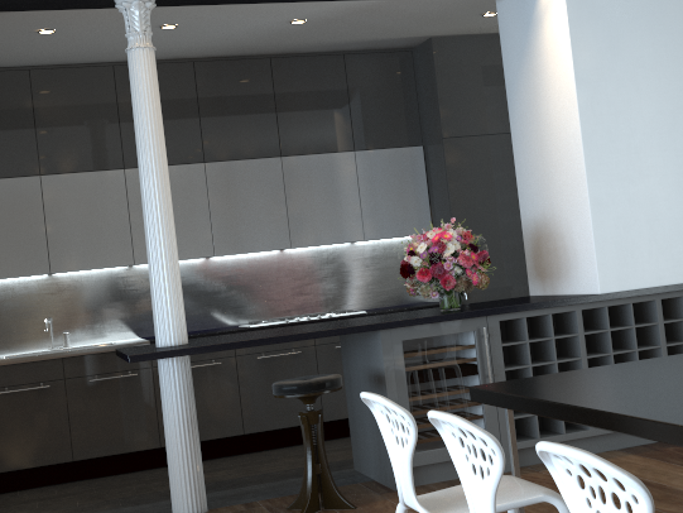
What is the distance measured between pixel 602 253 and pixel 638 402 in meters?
3.19

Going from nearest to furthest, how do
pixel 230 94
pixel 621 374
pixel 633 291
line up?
pixel 621 374, pixel 633 291, pixel 230 94

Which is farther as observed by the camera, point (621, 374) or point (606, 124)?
point (606, 124)

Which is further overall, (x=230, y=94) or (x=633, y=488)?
(x=230, y=94)

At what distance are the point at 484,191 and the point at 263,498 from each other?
336 cm

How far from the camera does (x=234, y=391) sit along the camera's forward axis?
26.9 ft

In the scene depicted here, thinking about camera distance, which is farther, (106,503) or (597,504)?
(106,503)

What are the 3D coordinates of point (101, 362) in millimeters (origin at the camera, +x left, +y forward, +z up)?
(1671, 7965, -735)

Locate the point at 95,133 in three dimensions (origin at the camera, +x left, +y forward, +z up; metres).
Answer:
(1.82, 8.43, 0.92)

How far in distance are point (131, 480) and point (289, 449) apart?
117cm

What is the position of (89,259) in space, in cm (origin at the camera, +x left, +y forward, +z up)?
(185, 838, -2)

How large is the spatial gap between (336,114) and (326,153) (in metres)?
0.32

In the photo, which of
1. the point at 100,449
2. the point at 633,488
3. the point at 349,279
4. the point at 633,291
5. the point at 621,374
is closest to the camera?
the point at 633,488

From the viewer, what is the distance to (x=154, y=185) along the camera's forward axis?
627 cm

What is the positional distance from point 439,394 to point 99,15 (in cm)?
318

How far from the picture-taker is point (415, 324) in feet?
20.3

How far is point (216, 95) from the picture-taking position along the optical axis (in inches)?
341

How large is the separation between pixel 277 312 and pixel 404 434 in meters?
5.52

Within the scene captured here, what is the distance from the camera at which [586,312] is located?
6.80m

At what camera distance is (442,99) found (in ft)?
28.6

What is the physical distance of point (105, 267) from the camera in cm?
841

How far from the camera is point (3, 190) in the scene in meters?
8.25

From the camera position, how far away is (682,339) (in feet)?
22.2
